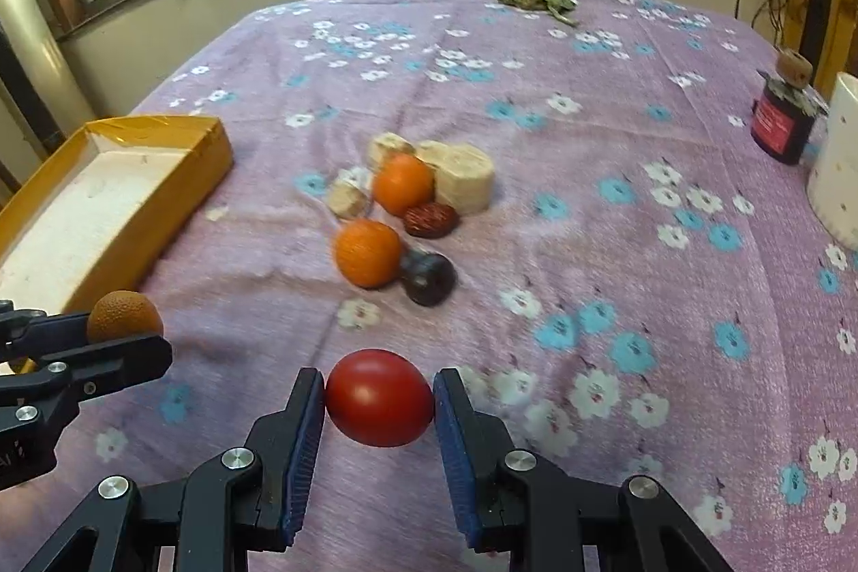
**Question:** With the gripper camera view in mind, would the dark fruit @ (428, 276) be narrower than 4 centimeters? (yes/no)
**Answer:** Yes.

**Question:** So if the dark fruit @ (428, 276) were to go to where the red tomato @ (378, 399) is, what's that move in the camera's left/right, up/down and forward/back? [cm]
**Answer:** Left: 2.4 centimeters, down: 3.2 centimeters, back: 8.9 centimeters.

